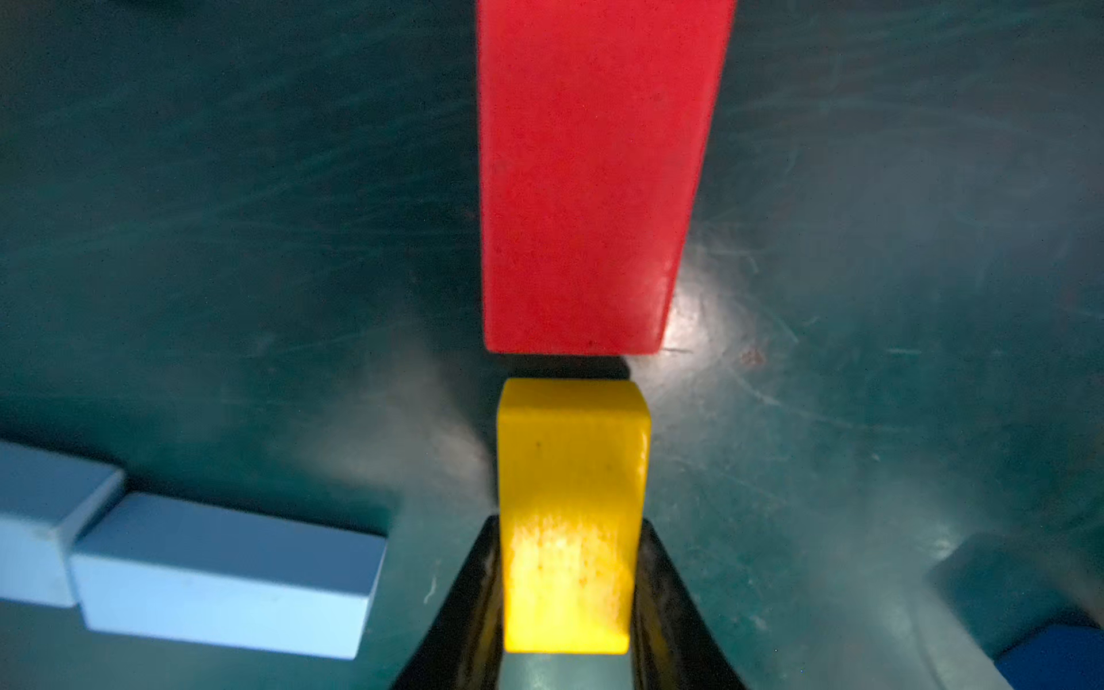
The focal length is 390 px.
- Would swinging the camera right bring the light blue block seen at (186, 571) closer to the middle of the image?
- no
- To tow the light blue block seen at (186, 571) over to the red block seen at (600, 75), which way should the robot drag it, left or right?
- right
